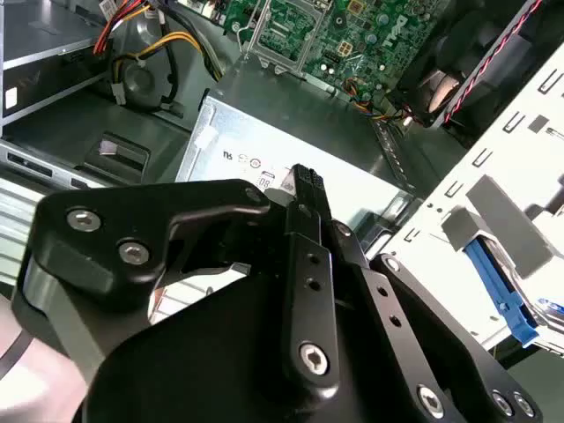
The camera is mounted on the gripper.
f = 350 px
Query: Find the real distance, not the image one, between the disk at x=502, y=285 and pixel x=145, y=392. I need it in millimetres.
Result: Approximately 352 mm
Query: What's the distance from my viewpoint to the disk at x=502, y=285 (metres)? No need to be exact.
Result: Approximately 0.32 m
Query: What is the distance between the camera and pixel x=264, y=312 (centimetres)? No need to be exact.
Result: Approximately 8 cm
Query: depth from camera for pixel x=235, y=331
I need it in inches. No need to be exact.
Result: Approximately 3 in
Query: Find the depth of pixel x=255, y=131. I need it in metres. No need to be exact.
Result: Approximately 0.20 m
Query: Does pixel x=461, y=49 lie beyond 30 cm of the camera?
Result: No
